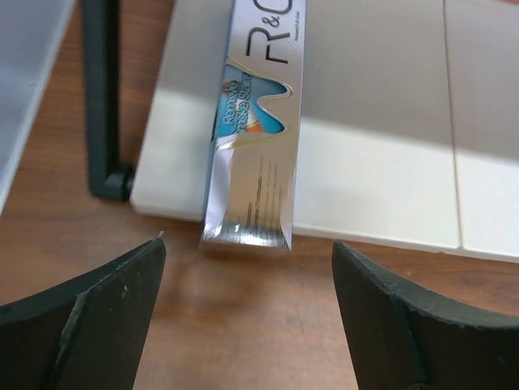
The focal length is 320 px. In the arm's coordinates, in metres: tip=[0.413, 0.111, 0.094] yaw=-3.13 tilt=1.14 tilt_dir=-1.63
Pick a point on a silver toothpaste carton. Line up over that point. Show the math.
Silver toothpaste carton: at (249, 203)
Spot straight below the gripper: (233, 264)
Error right in the image ≈ 0.001 m
Error up in the image ≈ 0.024 m
Image right, in the arm's axes = (cos(yaw), sin(yaw)) = (cos(-3.13), sin(-3.13)) = (-1.000, -0.012)
Image up, in the arm's axes = (-sin(yaw), cos(yaw)) = (0.012, -1.000)
Move = error right × image right + error up × image up = 0.001 × (-1.000, -0.012) + 0.024 × (0.012, -1.000) = (-0.001, -0.024) m
New position = tip + move = (0.413, 0.111) + (-0.001, -0.024) = (0.412, 0.087) m
Distance to move = √((-0.001)² + (-0.024)²) = 0.024 m
Already lined up (within 0.02 m)? 0.024 ≥ 0.02, so no
